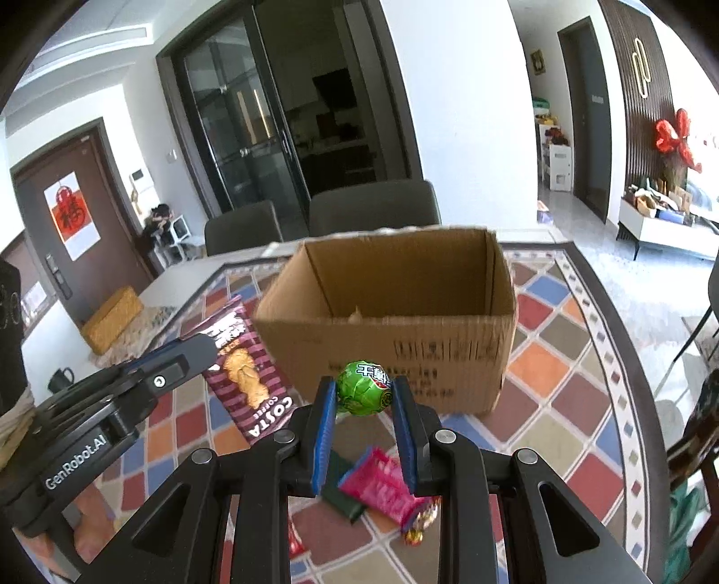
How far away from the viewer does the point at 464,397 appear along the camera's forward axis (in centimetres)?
24.7

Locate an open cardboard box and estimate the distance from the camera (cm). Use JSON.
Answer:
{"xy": [404, 324], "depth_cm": 19.6}

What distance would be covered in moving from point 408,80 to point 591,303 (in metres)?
1.207

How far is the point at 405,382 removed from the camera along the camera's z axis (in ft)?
0.357

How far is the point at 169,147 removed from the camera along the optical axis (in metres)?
1.418

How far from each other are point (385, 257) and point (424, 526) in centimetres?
29.4

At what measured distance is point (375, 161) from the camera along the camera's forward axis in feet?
4.997

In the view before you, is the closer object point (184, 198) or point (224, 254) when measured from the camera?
point (224, 254)

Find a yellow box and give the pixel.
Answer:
(113, 318)

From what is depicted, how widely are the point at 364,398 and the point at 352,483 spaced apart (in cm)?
17.5

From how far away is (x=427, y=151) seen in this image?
115.7cm

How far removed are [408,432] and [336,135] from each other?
3.746 metres

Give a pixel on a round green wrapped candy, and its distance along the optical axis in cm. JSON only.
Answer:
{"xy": [364, 387], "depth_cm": 10.9}

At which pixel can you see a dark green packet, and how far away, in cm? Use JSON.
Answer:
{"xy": [341, 494], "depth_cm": 22.8}

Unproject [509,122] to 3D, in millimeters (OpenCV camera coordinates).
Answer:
(681, -869, 939)

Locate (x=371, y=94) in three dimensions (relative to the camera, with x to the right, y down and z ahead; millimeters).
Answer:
(46, -1167, 1169)

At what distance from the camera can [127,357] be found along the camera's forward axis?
54.0cm

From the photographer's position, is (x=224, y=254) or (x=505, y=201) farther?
(x=505, y=201)

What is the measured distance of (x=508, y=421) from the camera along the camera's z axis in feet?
0.834

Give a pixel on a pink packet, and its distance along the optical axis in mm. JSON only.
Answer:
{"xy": [381, 485], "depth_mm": 218}

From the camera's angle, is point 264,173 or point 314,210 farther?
point 264,173

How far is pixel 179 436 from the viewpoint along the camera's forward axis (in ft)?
1.066
